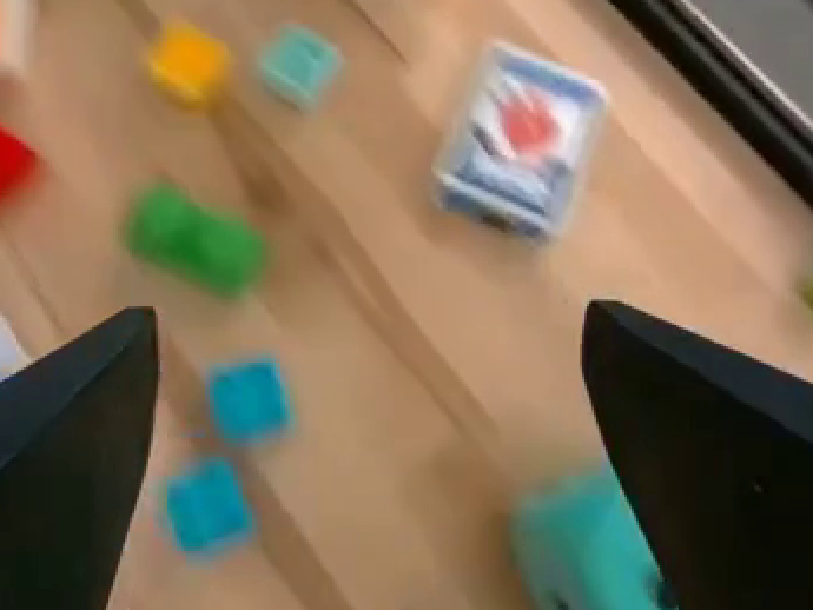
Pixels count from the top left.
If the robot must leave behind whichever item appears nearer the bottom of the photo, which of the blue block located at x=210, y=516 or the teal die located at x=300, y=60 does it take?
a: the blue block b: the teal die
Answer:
b: the teal die
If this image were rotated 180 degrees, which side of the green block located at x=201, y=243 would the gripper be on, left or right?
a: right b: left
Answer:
b: left
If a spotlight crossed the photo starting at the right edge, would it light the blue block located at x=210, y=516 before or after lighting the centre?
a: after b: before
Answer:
a: after
